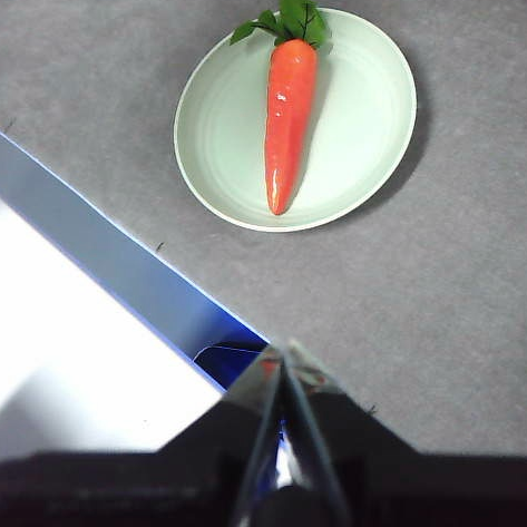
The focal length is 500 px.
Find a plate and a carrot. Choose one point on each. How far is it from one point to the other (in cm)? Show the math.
Plate: pixel (362, 115), depth: about 41.4 cm
Carrot: pixel (299, 28), depth: about 41.2 cm
Gap in the image plane: about 8.7 cm
Depth gap = 41.4 - 41.2 = 0.2 cm
Straight-line distance = sqrt(gap in the image plane^2 + depth gap^2) = sqrt(8.7^2 + 0.2^2) = 8.7 cm
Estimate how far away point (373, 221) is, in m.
0.392
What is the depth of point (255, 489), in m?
0.089
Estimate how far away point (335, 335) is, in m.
0.375
